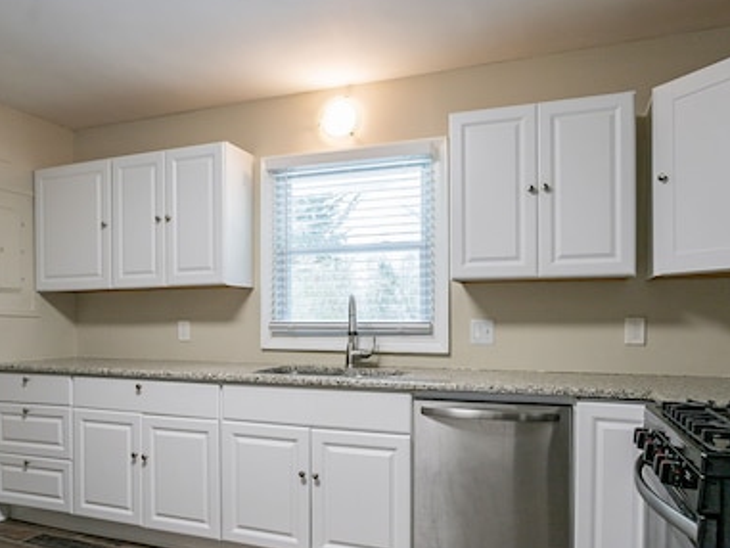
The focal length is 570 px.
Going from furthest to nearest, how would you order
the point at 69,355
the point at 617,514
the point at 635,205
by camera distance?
the point at 69,355 → the point at 635,205 → the point at 617,514

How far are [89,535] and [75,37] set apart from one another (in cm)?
255

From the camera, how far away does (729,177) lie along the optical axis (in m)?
2.22

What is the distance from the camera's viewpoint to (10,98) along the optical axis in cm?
330

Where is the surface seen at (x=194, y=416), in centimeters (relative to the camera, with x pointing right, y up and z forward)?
(-85, -71, 271)

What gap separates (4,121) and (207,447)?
2.37 m

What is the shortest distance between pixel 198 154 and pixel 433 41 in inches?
53.9

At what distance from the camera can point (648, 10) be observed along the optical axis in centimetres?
259

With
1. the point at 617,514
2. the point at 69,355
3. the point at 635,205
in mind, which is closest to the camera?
the point at 617,514

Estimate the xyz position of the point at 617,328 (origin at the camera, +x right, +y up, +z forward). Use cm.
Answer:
(117, -27, 277)

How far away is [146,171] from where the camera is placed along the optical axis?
329cm

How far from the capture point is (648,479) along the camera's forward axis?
5.64 feet

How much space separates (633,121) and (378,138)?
1240mm

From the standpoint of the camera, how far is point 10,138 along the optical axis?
3.41 meters

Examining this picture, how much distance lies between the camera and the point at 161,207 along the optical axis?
325 centimetres

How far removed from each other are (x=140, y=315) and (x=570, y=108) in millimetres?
2748

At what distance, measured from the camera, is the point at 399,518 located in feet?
7.73

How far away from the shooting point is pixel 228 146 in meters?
3.20

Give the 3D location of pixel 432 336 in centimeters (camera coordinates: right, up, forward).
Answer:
(34, -34, 303)

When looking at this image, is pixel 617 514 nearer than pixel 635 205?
Yes

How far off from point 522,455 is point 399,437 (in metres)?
0.49

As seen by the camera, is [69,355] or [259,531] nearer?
[259,531]
